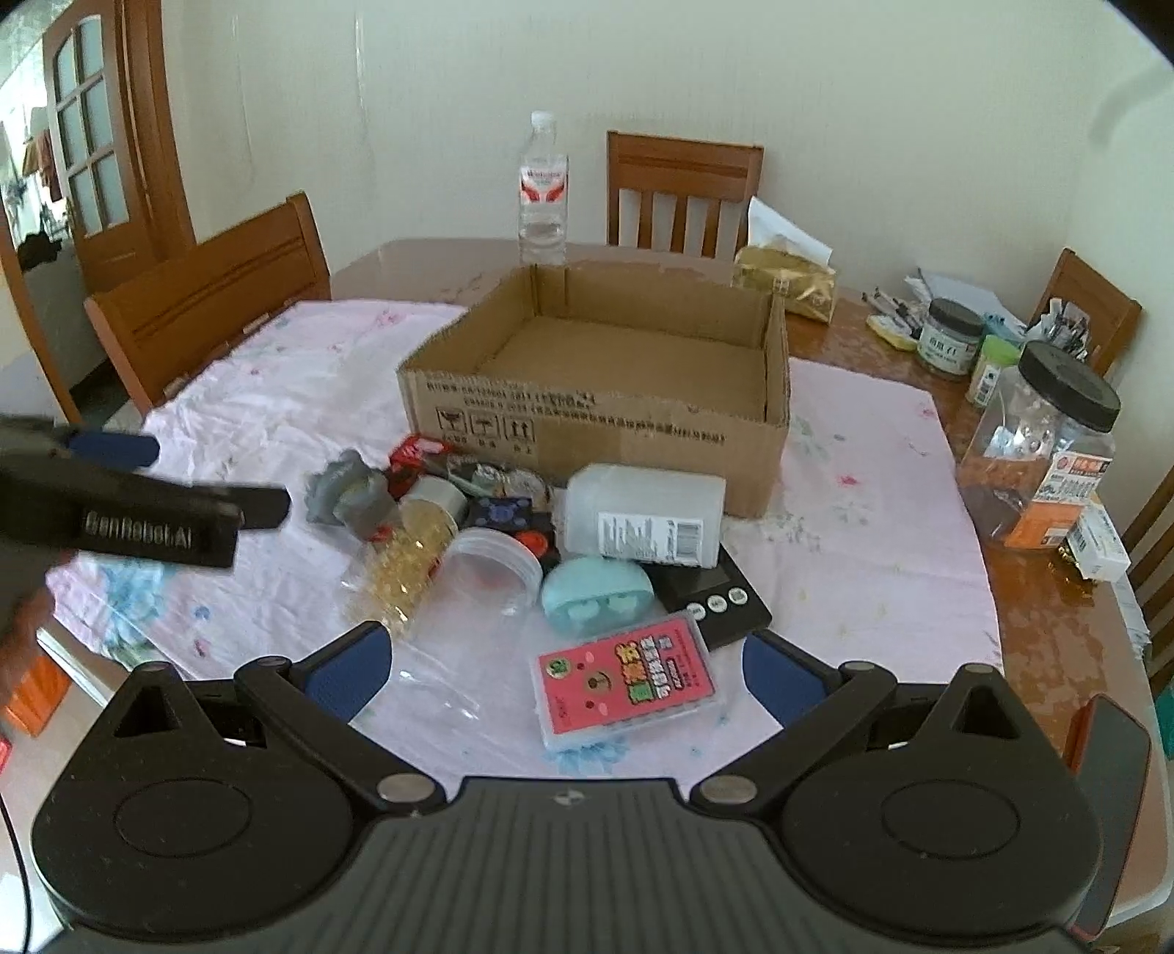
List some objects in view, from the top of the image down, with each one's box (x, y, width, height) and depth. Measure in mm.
- clear water bottle: [519, 112, 49, 153]; 566 mm
- wooden chair: [608, 131, 156, 127]; 1122 mm
- wooden chair: [86, 193, 244, 221]; 517 mm
- gold tissue pack: [733, 245, 103, 79]; 568 mm
- cardboard box: [398, 263, 392, 254]; 458 mm
- large jar with black lid: [917, 299, 68, 80]; 473 mm
- gray plush toy: [305, 449, 96, 92]; 315 mm
- white plastic bottle: [561, 464, 165, 104]; 282 mm
- clear plastic jar: [342, 476, 125, 166]; 283 mm
- teal plastic object: [540, 556, 115, 80]; 279 mm
- red card box: [533, 613, 184, 138]; 251 mm

